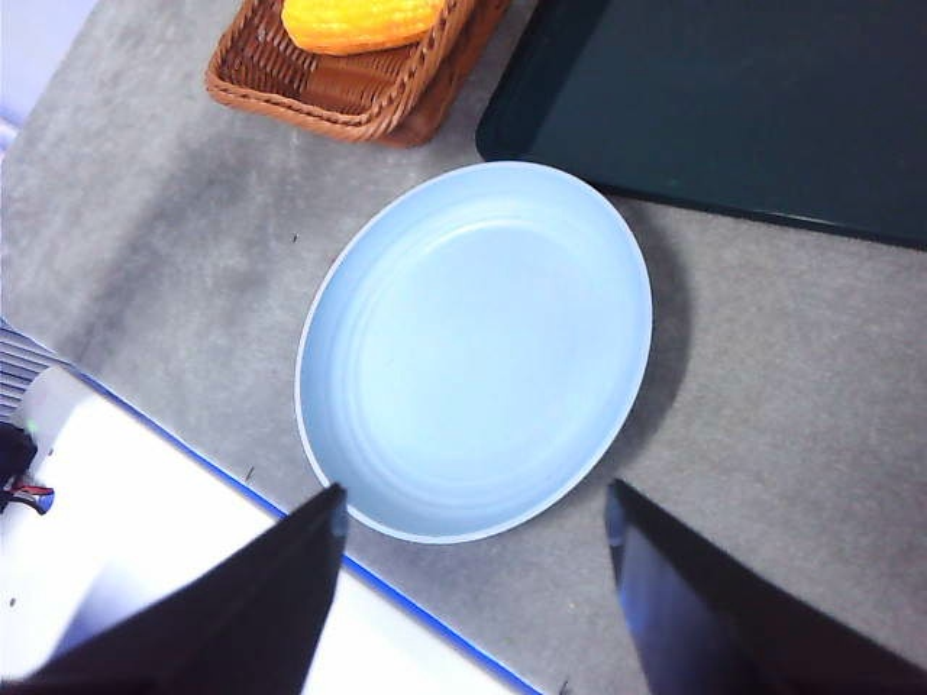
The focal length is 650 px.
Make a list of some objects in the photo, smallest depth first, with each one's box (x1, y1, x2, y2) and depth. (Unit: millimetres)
- black tray: [477, 0, 927, 248], 298 mm
- light blue plate: [295, 162, 652, 543], 342 mm
- brown wicker basket: [206, 0, 479, 140], 459 mm

